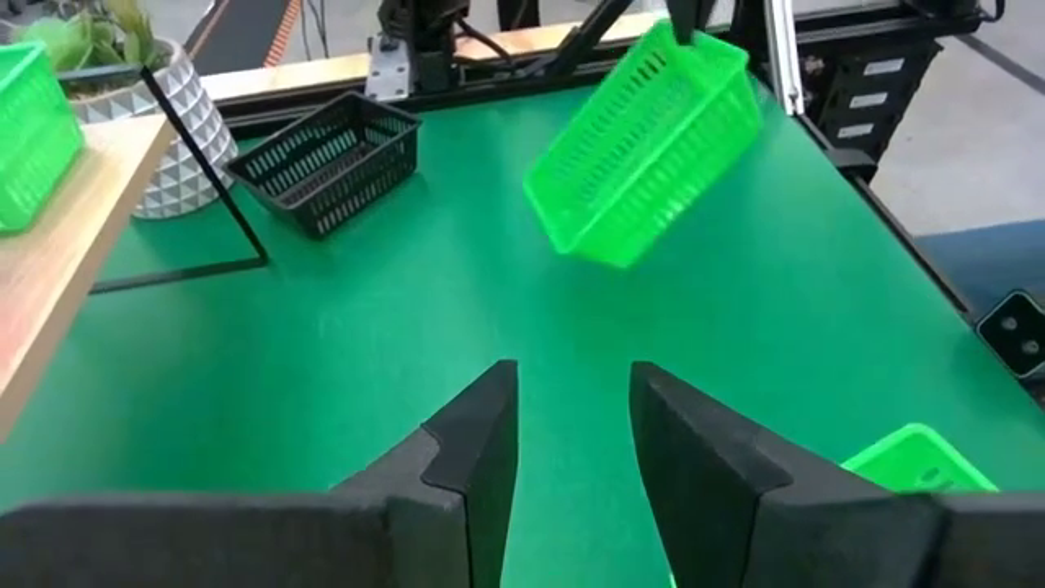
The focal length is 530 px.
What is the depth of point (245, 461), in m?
0.346
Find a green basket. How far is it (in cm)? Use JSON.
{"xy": [662, 89], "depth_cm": 37.8}
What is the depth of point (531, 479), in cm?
32.2
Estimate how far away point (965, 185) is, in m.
1.634
